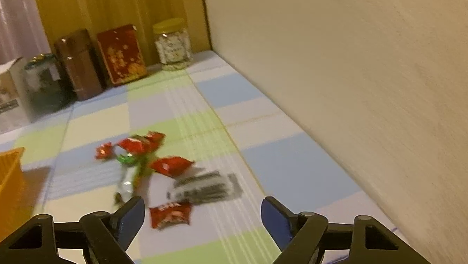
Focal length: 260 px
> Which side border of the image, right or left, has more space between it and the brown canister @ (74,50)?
Right
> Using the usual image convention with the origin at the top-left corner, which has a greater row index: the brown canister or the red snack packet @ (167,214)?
The red snack packet
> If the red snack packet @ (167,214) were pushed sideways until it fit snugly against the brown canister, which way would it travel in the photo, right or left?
Left
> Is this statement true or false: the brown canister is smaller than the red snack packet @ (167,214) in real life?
False
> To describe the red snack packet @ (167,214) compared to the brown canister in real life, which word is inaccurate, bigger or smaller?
Bigger
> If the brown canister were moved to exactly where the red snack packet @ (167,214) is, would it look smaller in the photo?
No
